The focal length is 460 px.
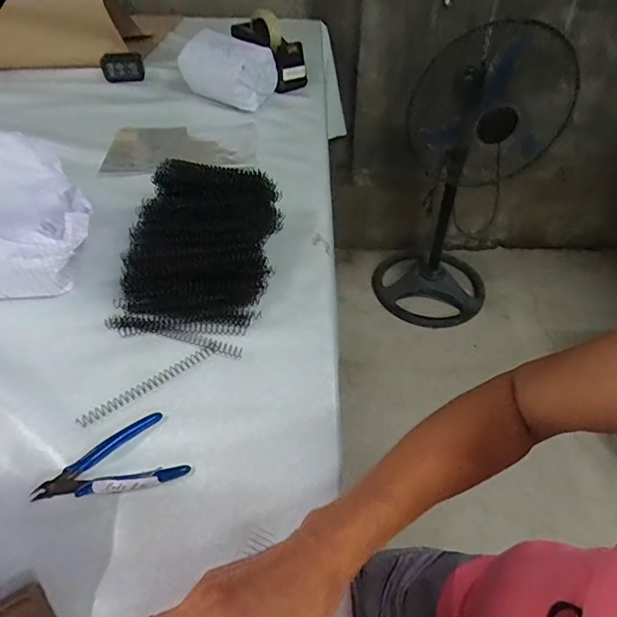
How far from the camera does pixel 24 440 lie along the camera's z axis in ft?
1.42

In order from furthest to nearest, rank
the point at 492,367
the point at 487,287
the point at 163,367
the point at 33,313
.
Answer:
the point at 487,287, the point at 492,367, the point at 33,313, the point at 163,367

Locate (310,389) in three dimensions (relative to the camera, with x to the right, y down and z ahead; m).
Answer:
(0.002, 0.084, 0.473)

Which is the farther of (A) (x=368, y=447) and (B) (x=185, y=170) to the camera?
(A) (x=368, y=447)

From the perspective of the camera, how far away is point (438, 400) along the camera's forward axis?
1521 mm

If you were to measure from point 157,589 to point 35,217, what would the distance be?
512mm

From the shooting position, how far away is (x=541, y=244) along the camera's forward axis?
6.859 ft

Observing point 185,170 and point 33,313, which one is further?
point 185,170

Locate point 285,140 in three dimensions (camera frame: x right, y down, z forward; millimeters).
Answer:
(-44, -319, 867)

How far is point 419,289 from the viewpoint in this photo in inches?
70.83

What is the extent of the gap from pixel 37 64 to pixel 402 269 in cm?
135.6

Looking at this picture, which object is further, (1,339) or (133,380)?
(1,339)

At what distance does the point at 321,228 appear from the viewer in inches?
25.88

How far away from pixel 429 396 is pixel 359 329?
340 millimetres

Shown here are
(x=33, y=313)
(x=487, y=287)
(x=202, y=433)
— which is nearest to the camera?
(x=202, y=433)

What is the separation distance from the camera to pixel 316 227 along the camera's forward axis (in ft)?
2.17

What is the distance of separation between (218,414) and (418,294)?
1.42 metres

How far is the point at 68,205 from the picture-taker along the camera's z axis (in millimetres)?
585

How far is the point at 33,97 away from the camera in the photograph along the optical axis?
3.490ft

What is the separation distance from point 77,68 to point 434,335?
4.493ft

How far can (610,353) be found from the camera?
302mm

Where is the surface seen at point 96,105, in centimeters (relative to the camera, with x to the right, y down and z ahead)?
(-48.1, -46.3, 103.8)

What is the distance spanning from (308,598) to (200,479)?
0.18 m
